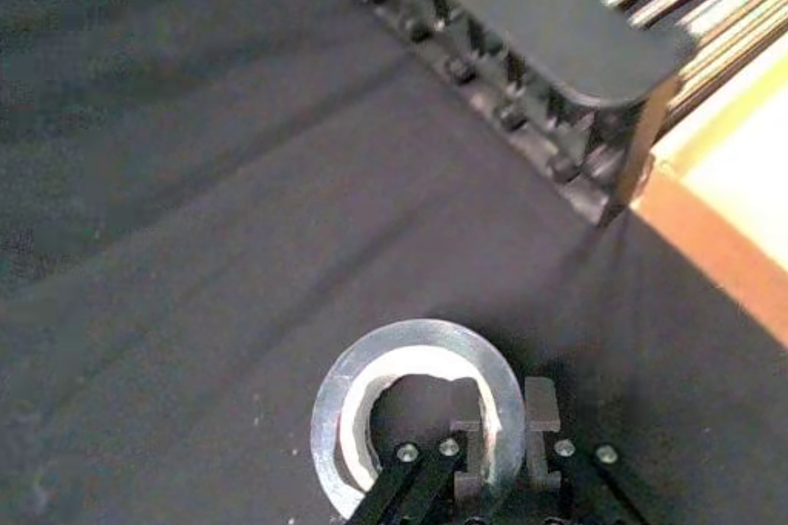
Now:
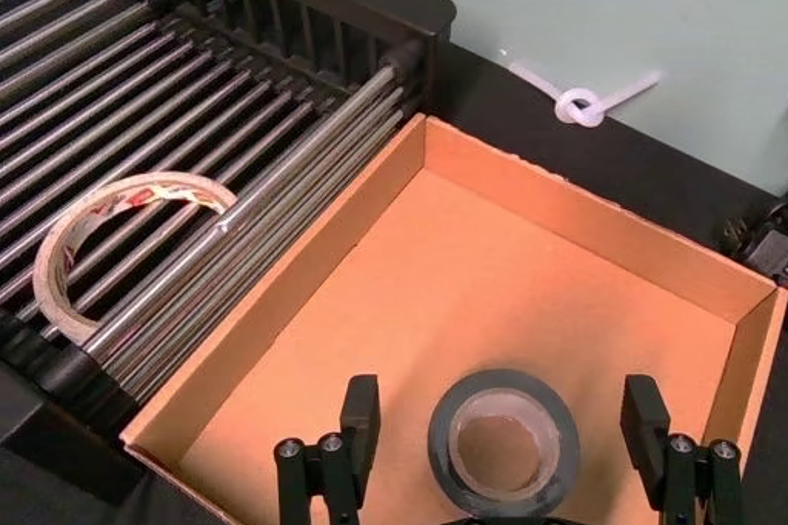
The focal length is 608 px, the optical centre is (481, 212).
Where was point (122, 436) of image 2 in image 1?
[654, 151]
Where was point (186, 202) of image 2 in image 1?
out of view
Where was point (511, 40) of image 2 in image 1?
out of view
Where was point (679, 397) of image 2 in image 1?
out of view
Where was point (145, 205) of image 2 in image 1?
out of view
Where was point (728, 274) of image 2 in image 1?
out of view
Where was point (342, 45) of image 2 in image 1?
out of view
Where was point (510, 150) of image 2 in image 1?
out of view
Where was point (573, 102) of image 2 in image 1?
out of view
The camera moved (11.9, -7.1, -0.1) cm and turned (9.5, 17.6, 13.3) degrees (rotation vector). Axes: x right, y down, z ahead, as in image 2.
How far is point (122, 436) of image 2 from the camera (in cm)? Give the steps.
Match in image 1: (654, 151)
Lens distortion: small
Without the rotation = (654, 151) rotated by (-9.5, -17.6, -13.3) degrees = (457, 237)
Disparity in x = 457 − 122 = 335 px
Pixels from centre = 457 − 481 = -24 px
Depth = (focal length × move right − pixels from centre × move ahead) / disparity = (608 × 11.9 − (-24) × (-0.1)) / 335 = (7235.2 − 2.4) / 335 = 7232.8 / 335 = 21.6 cm
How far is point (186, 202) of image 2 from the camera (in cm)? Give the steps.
Match in image 1: out of view, so can't triangulate
Depth by eye ≈ 31.4 cm
